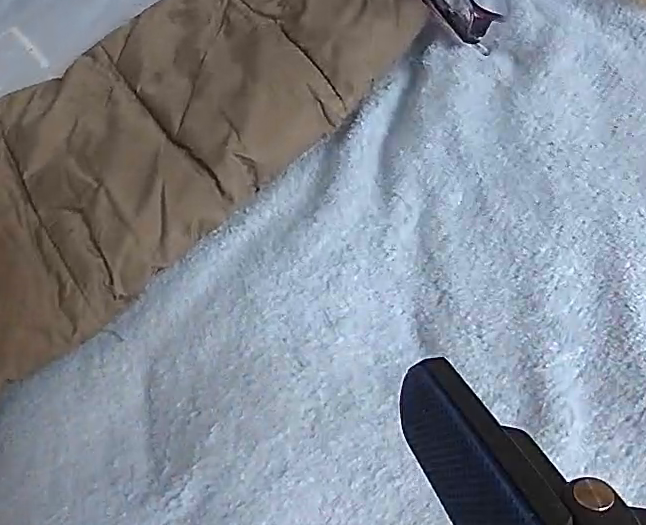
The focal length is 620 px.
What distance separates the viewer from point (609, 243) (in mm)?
217

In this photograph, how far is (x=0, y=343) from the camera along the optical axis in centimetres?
22.5

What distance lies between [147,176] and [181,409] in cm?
10.3

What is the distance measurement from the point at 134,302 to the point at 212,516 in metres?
0.099

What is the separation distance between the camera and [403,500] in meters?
0.198

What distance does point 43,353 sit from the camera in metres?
0.230

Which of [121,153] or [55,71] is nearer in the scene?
[121,153]

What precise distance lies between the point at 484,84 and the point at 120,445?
0.216m

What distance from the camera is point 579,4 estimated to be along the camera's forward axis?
0.262m

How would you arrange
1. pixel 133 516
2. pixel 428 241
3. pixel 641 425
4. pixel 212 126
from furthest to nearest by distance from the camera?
pixel 212 126 → pixel 428 241 → pixel 133 516 → pixel 641 425

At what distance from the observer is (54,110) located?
294 mm

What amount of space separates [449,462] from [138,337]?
17.7 centimetres

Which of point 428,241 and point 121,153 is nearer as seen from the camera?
point 428,241

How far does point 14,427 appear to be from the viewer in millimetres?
236

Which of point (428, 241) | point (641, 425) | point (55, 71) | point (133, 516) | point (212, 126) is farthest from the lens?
point (55, 71)

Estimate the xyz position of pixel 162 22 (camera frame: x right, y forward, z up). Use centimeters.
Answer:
(-8.5, 31.2, 13.3)

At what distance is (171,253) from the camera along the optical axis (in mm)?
248

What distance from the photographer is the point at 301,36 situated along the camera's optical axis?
27.3cm

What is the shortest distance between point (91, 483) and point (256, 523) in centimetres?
6.9

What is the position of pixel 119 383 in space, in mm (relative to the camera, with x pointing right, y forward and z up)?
(-81, 239, -51)

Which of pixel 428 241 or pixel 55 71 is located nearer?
pixel 428 241

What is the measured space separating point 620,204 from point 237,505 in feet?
0.588

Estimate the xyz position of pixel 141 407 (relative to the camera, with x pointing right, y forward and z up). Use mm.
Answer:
(-69, 231, -59)
